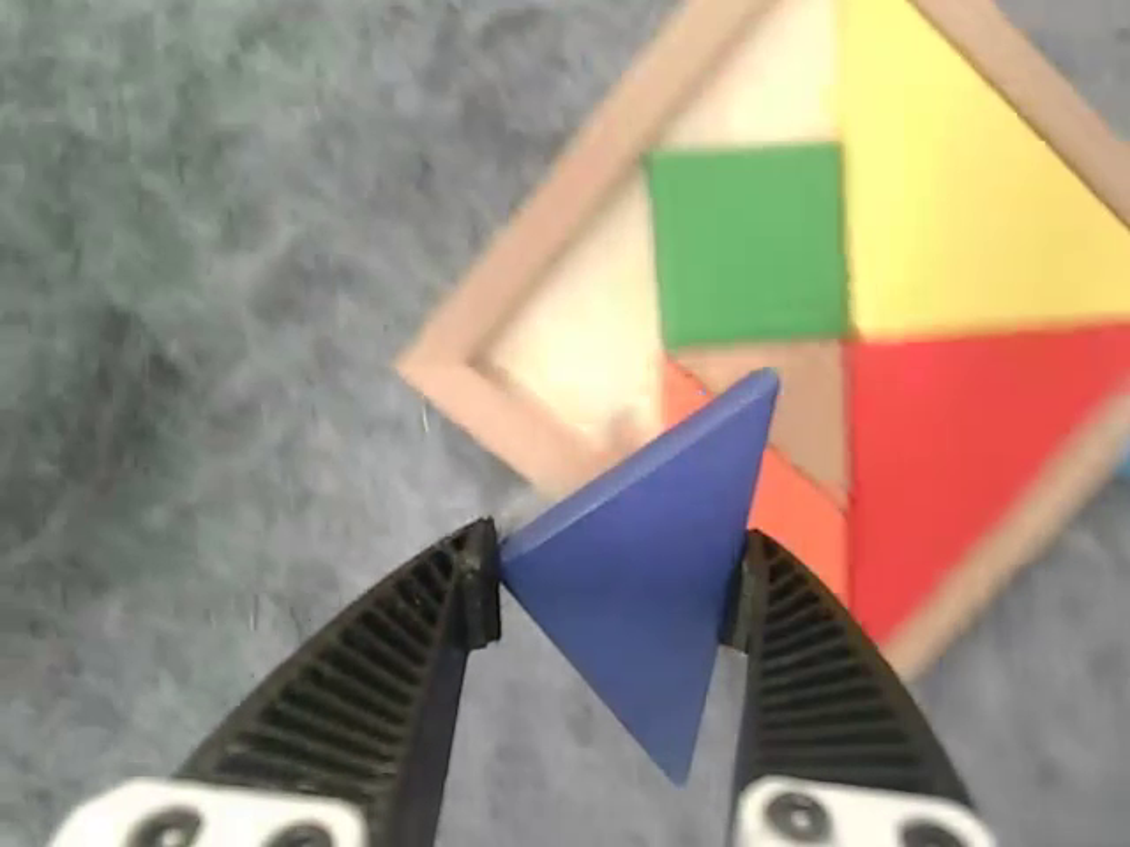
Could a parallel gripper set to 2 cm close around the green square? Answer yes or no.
no
